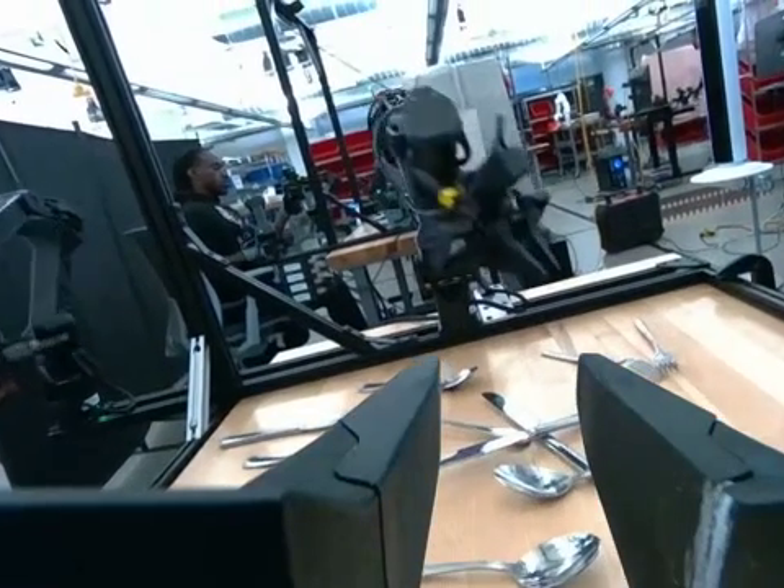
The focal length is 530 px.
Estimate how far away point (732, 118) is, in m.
3.62
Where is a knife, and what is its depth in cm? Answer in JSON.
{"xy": [513, 410], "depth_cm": 54.5}
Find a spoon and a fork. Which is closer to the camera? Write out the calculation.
Spoon: pixel (546, 484), depth ≈ 40.9 cm
Fork: pixel (665, 361), depth ≈ 56.1 cm
Compare the depths: 40.9 < 56.1
Closer: spoon
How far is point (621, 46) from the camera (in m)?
5.00
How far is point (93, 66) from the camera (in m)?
0.68
